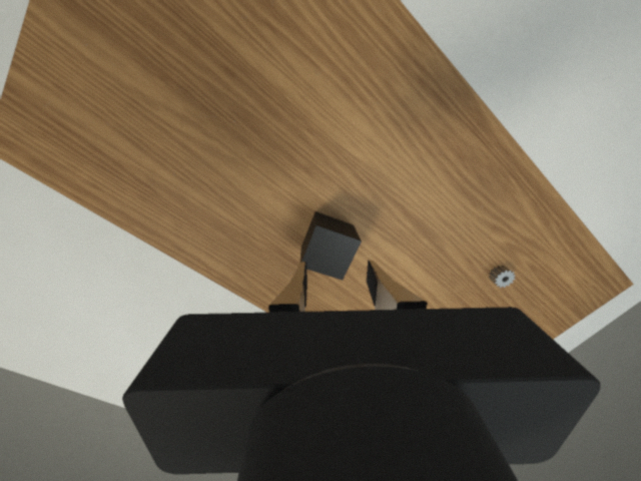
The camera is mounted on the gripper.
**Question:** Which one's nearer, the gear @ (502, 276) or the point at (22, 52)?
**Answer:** The point at (22, 52)

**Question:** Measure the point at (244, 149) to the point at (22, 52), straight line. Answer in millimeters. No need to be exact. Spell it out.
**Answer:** One hundred eighty-eight millimetres

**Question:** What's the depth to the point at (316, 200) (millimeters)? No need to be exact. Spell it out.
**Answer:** Two hundred sixty-six millimetres

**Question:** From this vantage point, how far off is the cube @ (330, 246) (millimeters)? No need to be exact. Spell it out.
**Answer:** Two hundred thirty-seven millimetres

